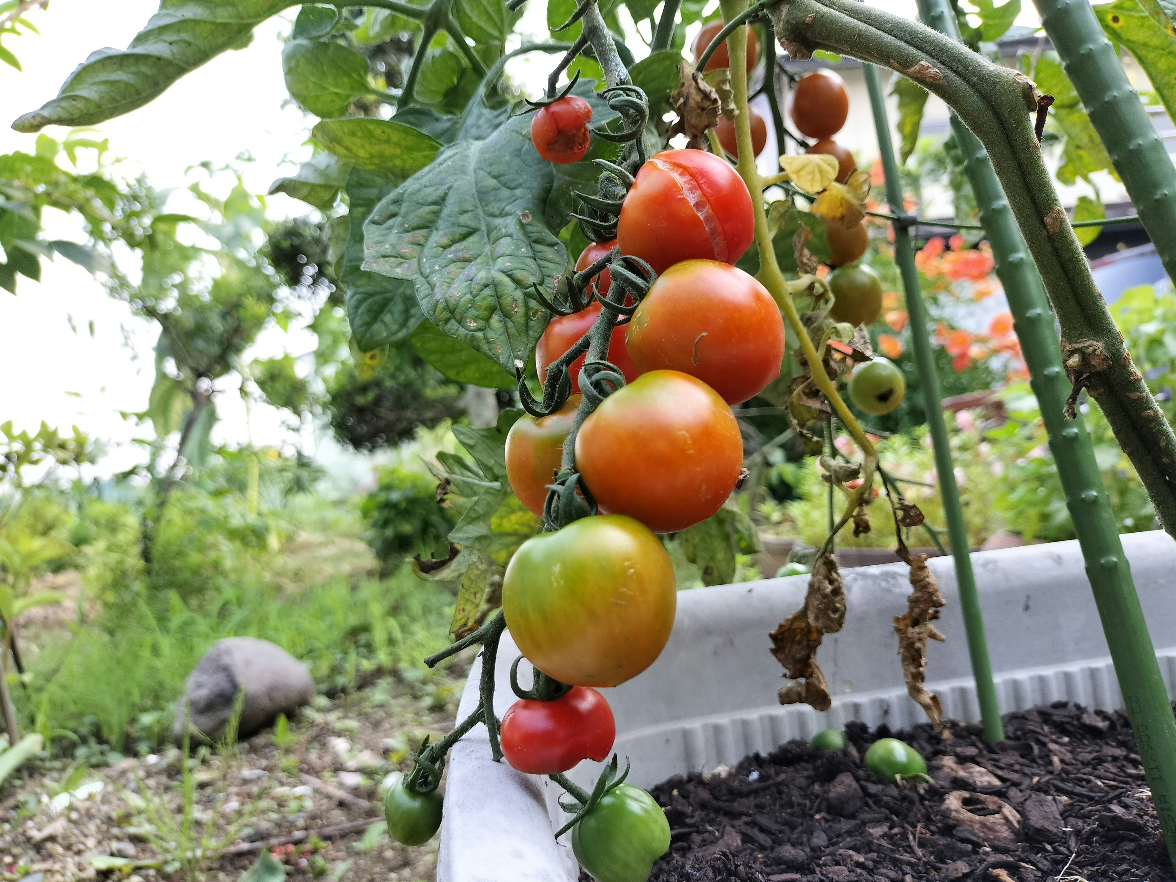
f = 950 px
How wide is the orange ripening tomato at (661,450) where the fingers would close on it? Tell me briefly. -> About 42 mm.
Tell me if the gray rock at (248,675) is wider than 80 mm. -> Yes.
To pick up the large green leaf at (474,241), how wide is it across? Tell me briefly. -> Something like 61 mm.
